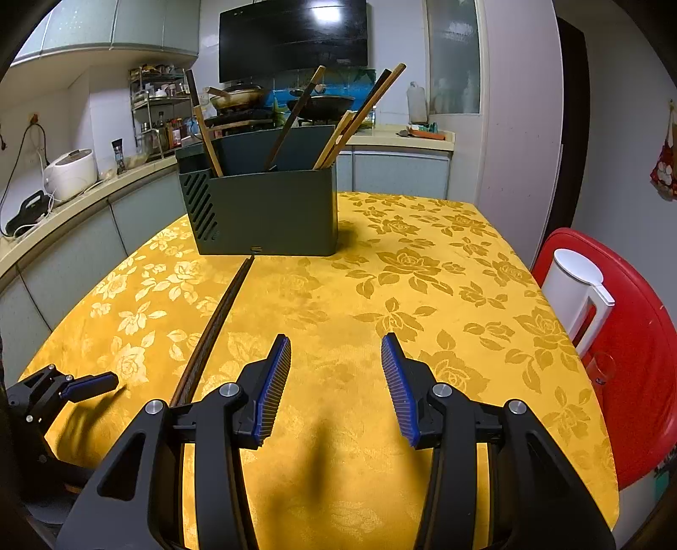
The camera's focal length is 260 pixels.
The distance between the lens and the spot at (372, 298) is 0.27 metres.
The scene depth at the chopsticks at pixel (216, 322) is 0.24 metres.
Measured from the camera, the spot at (403, 226) is 0.41 metres away.
In terms of distance to the camera, between the holder at pixel (262, 207) and the spot at (265, 457) the larger belongs to the holder at pixel (262, 207).
From where the picture was taken, the spot at (168, 410) is about 0.06 metres away.
Between the spot at (515, 189) and the spot at (131, 266), the one lying at greater depth is the spot at (515, 189).
